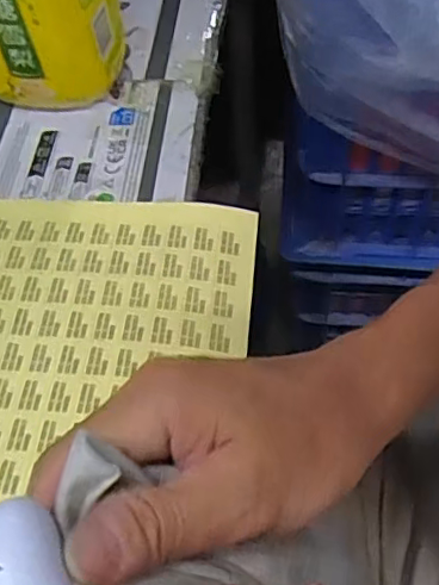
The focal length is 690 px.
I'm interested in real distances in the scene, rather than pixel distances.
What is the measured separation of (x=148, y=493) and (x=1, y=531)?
49 millimetres

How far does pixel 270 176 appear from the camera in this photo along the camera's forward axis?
1.41 meters

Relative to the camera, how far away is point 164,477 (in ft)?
0.85

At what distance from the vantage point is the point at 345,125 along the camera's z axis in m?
0.58

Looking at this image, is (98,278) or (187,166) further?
(187,166)

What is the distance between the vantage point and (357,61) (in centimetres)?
49.8

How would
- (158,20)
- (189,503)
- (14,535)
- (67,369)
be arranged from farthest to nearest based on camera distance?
(158,20)
(67,369)
(189,503)
(14,535)

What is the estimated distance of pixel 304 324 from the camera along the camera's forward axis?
0.93 m

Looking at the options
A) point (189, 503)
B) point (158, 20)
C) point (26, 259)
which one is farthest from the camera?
point (158, 20)

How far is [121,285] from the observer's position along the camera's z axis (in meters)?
0.38

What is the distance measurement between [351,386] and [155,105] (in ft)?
0.89

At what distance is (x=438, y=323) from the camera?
0.940 ft

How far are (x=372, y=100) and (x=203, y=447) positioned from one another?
0.37m

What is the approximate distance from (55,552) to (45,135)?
306 millimetres

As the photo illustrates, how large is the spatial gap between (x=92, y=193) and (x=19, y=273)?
69 mm

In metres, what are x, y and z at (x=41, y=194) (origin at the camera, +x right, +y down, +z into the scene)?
(-0.111, -0.061, 0.427)

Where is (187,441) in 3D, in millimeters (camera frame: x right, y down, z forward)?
(-11, 52, 251)

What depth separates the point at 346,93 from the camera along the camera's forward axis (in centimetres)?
54.0

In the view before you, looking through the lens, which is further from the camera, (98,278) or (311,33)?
(311,33)

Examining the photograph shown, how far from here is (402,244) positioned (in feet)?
2.50

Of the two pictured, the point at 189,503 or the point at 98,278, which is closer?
the point at 189,503

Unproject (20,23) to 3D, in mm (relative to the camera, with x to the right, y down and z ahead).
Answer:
(-118, -159, 394)

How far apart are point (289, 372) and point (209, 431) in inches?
1.52
